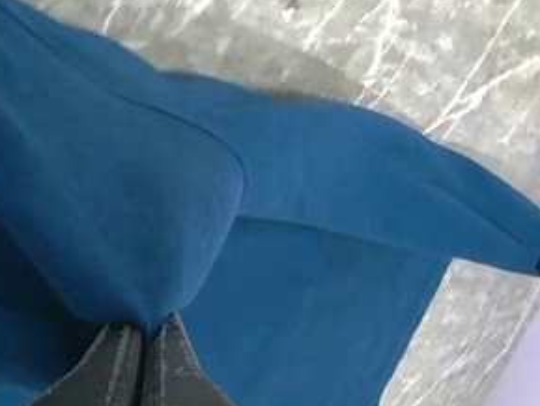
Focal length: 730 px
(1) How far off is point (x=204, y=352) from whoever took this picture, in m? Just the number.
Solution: 0.471
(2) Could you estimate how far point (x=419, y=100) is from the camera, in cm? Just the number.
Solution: 53.1
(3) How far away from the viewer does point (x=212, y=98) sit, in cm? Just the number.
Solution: 35.7
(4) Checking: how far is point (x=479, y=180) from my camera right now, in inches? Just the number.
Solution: 20.5
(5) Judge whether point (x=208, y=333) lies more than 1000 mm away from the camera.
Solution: No.
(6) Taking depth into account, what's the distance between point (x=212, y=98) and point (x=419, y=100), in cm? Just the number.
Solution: 21.9
